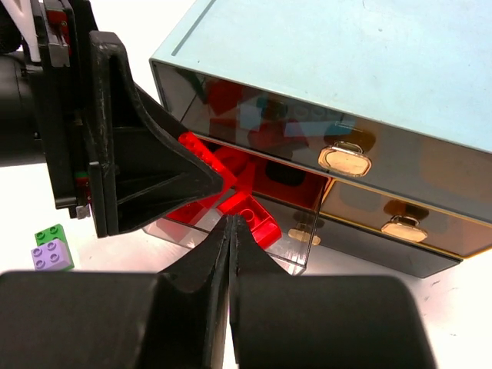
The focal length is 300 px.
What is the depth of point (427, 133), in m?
0.203
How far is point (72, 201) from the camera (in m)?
0.156
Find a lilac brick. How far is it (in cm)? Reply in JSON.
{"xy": [50, 257], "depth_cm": 35.0}
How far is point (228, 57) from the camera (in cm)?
22.9
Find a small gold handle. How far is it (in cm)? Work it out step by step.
Position in the image: (402, 227)
Edge pixels: (387, 222), (427, 234)
Apparent size = sqrt((427 - 387)**2 + (234 - 222)**2) = 42 px
Actual size ~ 3.8 cm
Depth = focal length * actual size / apparent size = 300 * 3.8 / 42 = 27.1 cm
